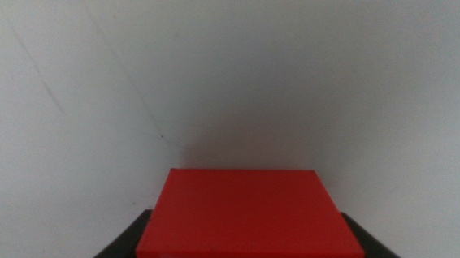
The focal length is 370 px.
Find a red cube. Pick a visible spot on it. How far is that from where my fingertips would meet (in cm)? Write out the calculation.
Where the fingertips would meet: pixel (241, 243), depth ~ 11.9 cm
Red cube: pixel (247, 234), depth ~ 9.1 cm
Ahead = object depth - fingertip depth = 9.1 - 11.9 = -2.8 cm
Right of the fingertips ~ 0.0 cm
Down from the fingertips ~ -1.0 cm
Total distance = sqrt(ahead**2 + right**2 + down**2) = sqrt((-2.8)**2 + 0.0**2 + (-1.0)**2) = 3.0 cm
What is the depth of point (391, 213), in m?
0.14
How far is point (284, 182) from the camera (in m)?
0.12
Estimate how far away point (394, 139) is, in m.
0.13
